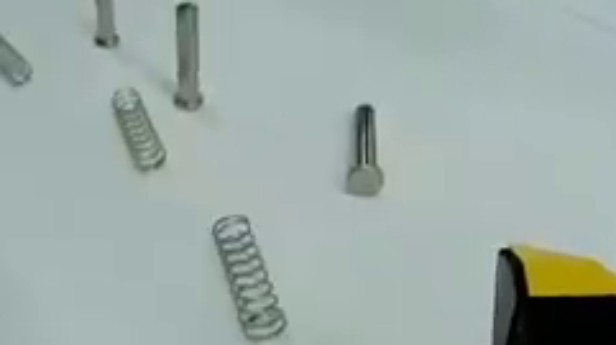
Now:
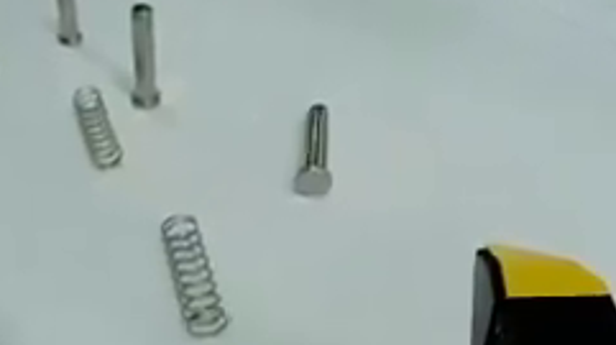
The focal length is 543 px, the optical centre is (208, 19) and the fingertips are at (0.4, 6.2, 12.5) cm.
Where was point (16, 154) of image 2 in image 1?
[55, 155]
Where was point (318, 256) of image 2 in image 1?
[371, 256]
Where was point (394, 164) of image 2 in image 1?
[440, 164]
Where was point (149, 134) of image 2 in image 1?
[192, 135]
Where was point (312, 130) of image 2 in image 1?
[361, 130]
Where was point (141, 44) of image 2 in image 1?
[186, 44]
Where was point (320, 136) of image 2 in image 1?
[370, 136]
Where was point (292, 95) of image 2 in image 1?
[334, 97]
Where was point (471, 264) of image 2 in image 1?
[495, 264]
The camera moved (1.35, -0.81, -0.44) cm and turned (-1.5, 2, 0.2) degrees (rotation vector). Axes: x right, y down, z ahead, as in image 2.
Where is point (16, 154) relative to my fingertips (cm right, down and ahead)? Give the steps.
In image 1: (55, 155)
Lens distortion: too large to triangulate
Depth ≈ 25.9 cm
Right of the camera ≈ -9.8 cm
Down from the camera ≈ 6.9 cm
From the fingertips = (right, down, depth) − fingertips = (-9.8, 6.9, 25.9) − (0.4, 6.2, 12.5) = (-10.2, 0.7, 13.4) cm
Between the fingers? no
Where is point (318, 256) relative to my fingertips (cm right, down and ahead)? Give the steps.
In image 1: (371, 256)
Lens distortion: too large to triangulate
Depth ≈ 20.8 cm
Right of the camera ≈ 4.6 cm
Down from the camera ≈ 9.9 cm
From the fingertips = (right, down, depth) − fingertips = (4.6, 9.9, 20.8) − (0.4, 6.2, 12.5) = (4.2, 3.7, 8.3) cm
Between the fingers? no
